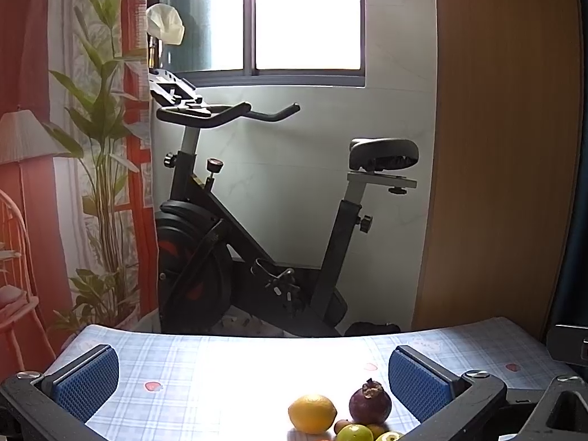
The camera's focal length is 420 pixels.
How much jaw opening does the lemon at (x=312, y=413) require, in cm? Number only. 6.1
